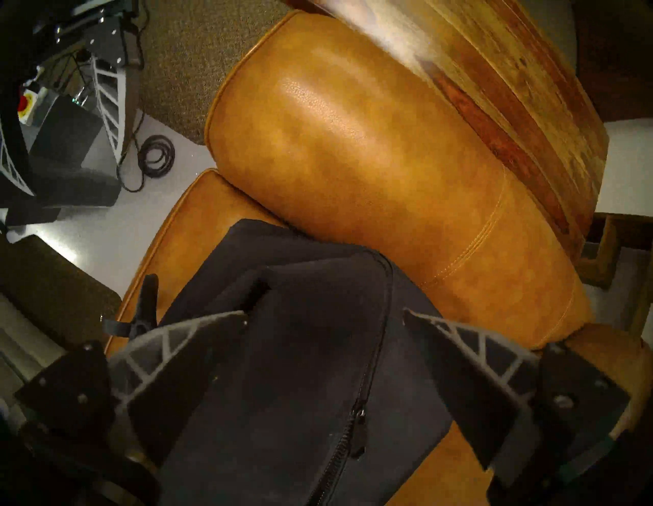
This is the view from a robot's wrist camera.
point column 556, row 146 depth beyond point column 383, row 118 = 33.4 centimeters.
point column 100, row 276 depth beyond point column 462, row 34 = 21.9 centimeters.
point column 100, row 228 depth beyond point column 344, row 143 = 42.7 centimeters.
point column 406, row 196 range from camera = 27.9 centimeters.
